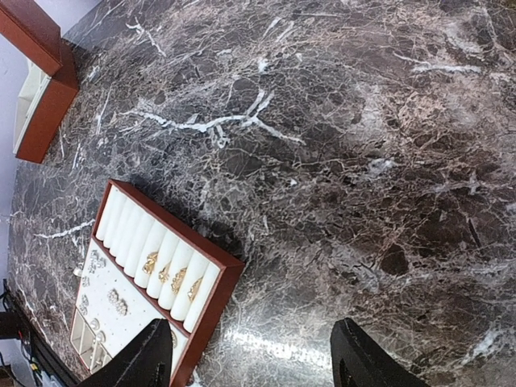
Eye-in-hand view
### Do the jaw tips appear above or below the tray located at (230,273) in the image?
Below

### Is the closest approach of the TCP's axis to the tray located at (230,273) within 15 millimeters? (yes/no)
No

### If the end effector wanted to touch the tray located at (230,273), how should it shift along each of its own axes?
14 millimeters left / 32 millimeters down / 70 millimeters forward

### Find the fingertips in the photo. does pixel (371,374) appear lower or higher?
Lower

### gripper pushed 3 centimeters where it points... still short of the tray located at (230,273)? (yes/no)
Yes

